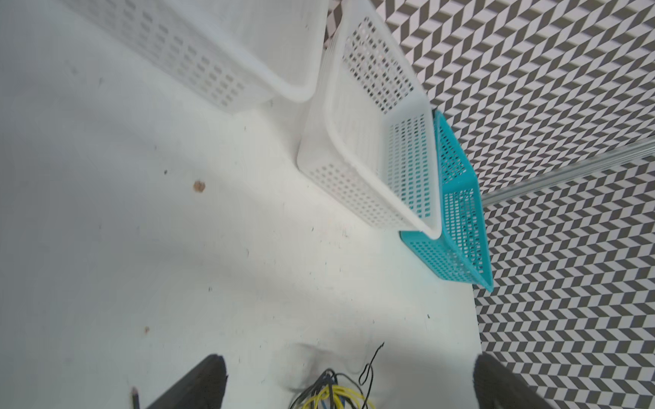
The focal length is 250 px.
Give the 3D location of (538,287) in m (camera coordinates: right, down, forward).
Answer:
(0.604, 0.221, 0.675)

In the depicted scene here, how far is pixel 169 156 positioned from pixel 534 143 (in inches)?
32.95

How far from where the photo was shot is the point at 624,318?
1.734ft

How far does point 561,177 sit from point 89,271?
1.038 m

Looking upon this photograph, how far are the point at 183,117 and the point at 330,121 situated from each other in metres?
0.152

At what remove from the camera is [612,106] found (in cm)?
56.2

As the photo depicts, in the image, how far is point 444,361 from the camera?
0.496 meters

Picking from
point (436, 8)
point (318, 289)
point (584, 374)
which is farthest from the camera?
point (584, 374)

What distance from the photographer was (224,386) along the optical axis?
9.0 cm

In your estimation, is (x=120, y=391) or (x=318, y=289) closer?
(x=120, y=391)

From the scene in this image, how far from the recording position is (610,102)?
557mm

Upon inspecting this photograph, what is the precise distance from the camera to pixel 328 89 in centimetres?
29.9

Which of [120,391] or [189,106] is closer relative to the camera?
[120,391]

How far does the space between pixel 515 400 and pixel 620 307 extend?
0.816 m

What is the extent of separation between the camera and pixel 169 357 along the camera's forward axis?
0.647ft

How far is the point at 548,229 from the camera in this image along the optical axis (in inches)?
28.25

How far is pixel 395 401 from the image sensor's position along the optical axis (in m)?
0.361

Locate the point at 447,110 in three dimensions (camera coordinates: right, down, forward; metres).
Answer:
(0.302, -0.217, 0.630)

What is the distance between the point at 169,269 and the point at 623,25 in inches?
31.28

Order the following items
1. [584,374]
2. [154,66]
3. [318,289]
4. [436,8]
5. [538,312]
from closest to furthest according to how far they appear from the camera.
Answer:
[154,66] → [318,289] → [436,8] → [584,374] → [538,312]

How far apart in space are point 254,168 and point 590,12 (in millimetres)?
628

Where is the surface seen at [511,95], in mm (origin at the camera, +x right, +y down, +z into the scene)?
(426, -235, 578)

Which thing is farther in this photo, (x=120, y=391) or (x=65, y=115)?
(x=65, y=115)
